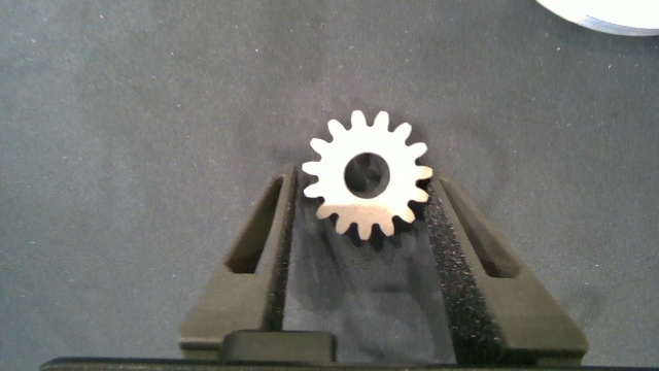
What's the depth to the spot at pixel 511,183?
5.3 in or so.
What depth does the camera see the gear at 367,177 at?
Close to 5.3 in.
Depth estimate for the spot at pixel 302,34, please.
The spot at pixel 302,34 sits about 5.0 in away.
